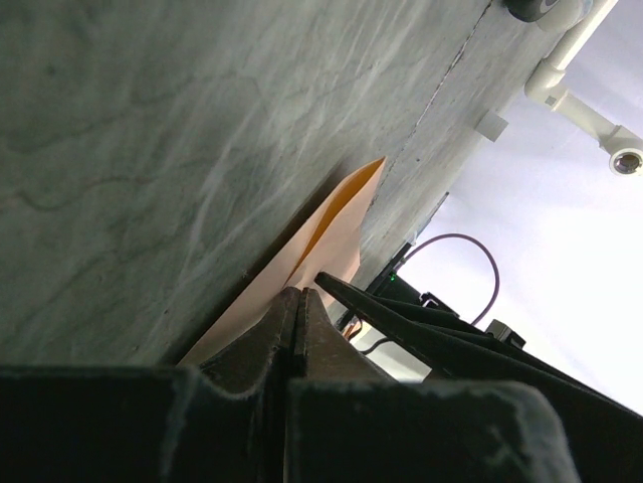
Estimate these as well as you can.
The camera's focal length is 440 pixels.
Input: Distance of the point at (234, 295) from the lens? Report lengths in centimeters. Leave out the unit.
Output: 10.5
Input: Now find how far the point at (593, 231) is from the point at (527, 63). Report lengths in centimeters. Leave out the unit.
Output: 48.2
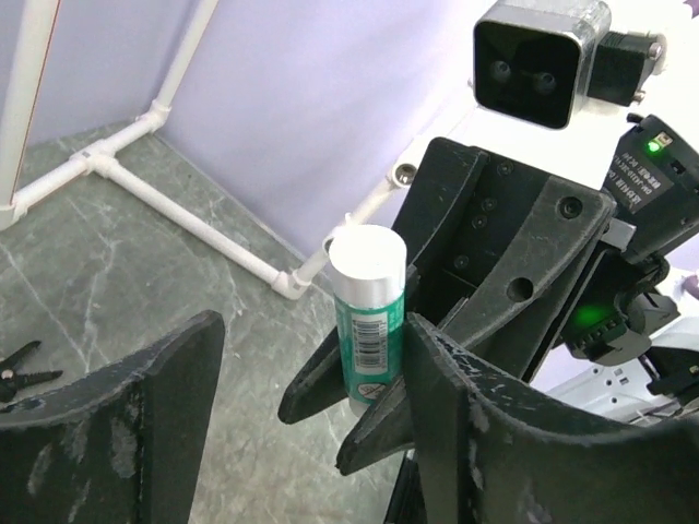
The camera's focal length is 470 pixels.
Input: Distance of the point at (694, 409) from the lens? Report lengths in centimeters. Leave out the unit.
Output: 46.6
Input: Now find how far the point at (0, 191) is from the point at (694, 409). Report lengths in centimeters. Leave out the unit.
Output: 75.6
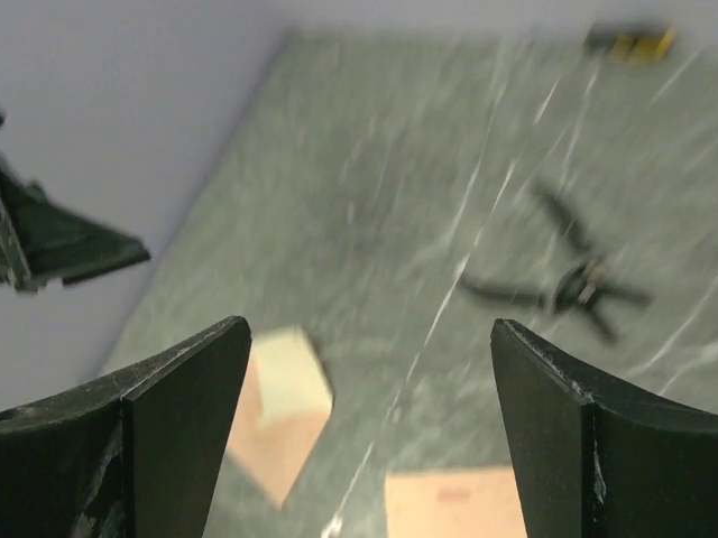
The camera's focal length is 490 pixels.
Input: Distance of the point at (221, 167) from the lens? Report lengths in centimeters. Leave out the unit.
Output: 82.8
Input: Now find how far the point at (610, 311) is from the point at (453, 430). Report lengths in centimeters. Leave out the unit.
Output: 18.1
